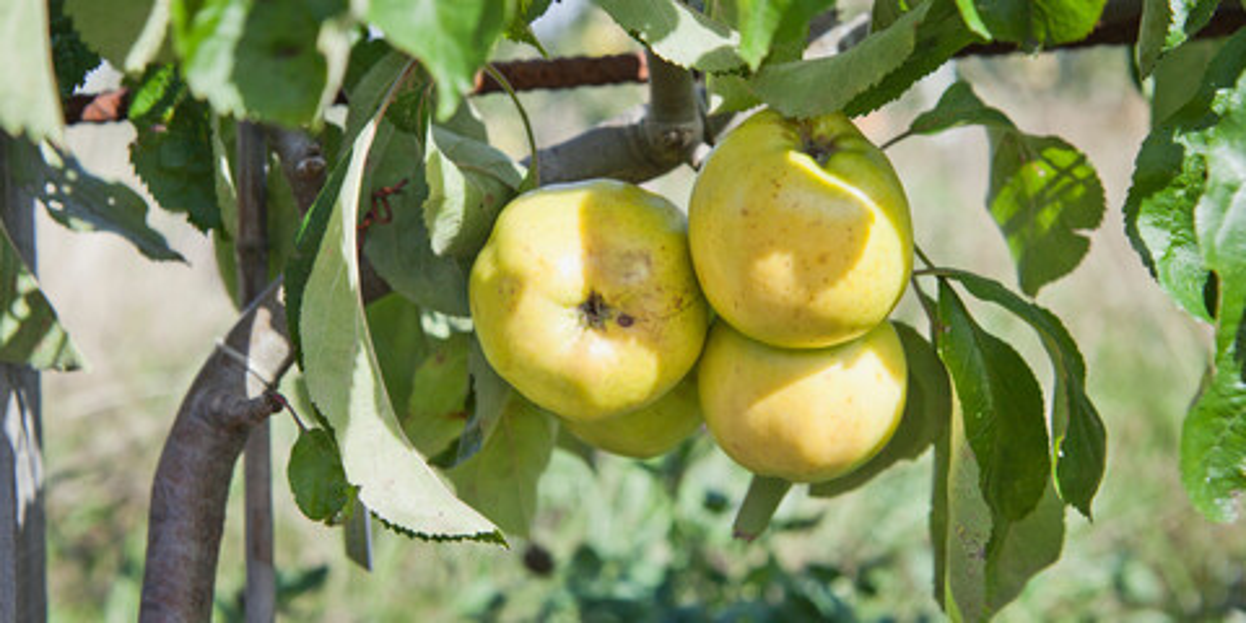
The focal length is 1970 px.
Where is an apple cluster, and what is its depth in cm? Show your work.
Pixel: (715, 305)
Edges: (476, 320), (902, 289)
Size in the image = sqrt((902 - 476)^2 + (320 - 289)^2) = 427 px
True size ≈ 12.8 cm
Depth = focal length * true size / size in the image = 1970 * 12.8 / 427 = 59.1 cm
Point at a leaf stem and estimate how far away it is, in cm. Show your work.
Pixel: (523, 118)
Edges: (491, 63), (538, 185)
Size in the image = sqrt((538 - 491)^2 + (185 - 63)^2) = 131 px
True size ≈ 4.1 cm
Depth = focal length * true size / size in the image = 1970 * 4.1 / 131 = 61.7 cm
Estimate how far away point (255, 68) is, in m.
0.445
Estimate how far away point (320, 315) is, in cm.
55.9
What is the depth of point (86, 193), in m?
0.723
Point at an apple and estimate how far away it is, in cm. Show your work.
Pixel: (587, 299)
Edges: (543, 188), (637, 408)
Size in the image = sqrt((637 - 543)^2 + (408 - 188)^2) = 239 px
True size ≈ 7.2 cm
Depth = focal length * true size / size in the image = 1970 * 7.2 / 239 = 59.3 cm
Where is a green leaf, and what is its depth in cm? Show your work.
Pixel: (362, 385)
Edges: (351, 146), (419, 536)
Size in the image = sqrt((419 - 351)^2 + (536 - 146)^2) = 396 px
True size ≈ 11.1 cm
Depth = focal length * true size / size in the image = 1970 * 11.1 / 396 = 55.2 cm
